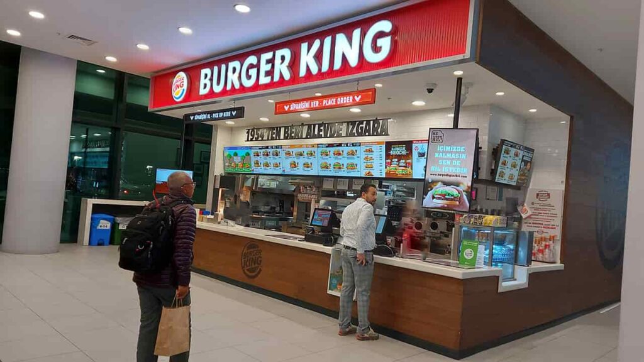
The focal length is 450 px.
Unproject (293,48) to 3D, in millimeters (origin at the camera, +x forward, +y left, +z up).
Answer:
(5938, 381, 1763)

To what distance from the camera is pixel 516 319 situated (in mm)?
5129

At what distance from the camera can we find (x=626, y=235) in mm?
1360

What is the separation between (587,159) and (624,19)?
8.35ft

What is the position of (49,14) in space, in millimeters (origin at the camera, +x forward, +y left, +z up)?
(5816, 3548, 2170)

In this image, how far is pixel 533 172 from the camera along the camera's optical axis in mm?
6664

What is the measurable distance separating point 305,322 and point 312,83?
2.90 m

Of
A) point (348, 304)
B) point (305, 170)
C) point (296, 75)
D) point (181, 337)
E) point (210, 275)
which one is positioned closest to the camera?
point (181, 337)

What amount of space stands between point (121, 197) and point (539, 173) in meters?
8.73

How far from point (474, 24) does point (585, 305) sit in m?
5.05

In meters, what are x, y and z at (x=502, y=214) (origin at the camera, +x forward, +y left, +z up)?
(6.64, -2.68, -0.50)

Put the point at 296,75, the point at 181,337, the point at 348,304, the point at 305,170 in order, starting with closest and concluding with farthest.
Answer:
the point at 181,337, the point at 348,304, the point at 296,75, the point at 305,170

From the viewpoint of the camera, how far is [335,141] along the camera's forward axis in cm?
815

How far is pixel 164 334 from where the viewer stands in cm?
270

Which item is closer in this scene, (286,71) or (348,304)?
(348,304)

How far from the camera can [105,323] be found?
4484 mm

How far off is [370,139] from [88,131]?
638cm

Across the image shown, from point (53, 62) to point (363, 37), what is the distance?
6020 millimetres

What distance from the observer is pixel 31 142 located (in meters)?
7.86

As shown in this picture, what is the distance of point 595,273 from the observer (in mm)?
7113

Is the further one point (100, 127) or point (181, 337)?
point (100, 127)

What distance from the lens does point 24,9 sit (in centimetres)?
569
